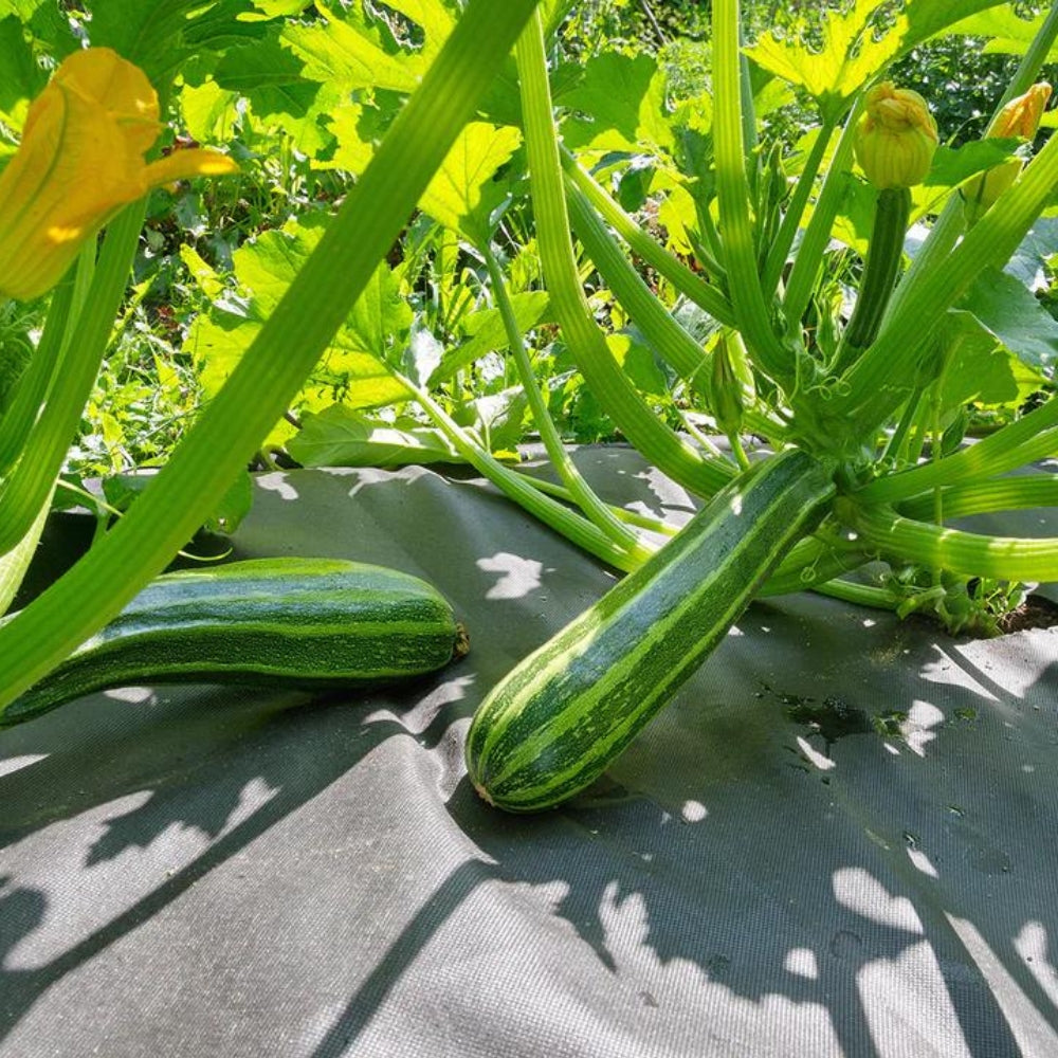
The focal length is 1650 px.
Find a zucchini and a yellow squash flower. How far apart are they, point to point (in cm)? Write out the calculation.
Zucchini: pixel (640, 640), depth ≈ 94.1 cm
Yellow squash flower: pixel (1009, 169), depth ≈ 95.0 cm
Difference across the image ≈ 34.5 cm
Depth difference = 95.0 - 94.1 = 0.9 cm
Straight-line distance = √(difference across the image² + depth difference²) = √(34.5² + 0.9²) = 34.5 cm
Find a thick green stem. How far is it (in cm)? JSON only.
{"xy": [572, 289], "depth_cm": 103.6}
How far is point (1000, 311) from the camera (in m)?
0.936
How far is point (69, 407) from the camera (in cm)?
79.7
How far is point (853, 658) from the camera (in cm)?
108.9
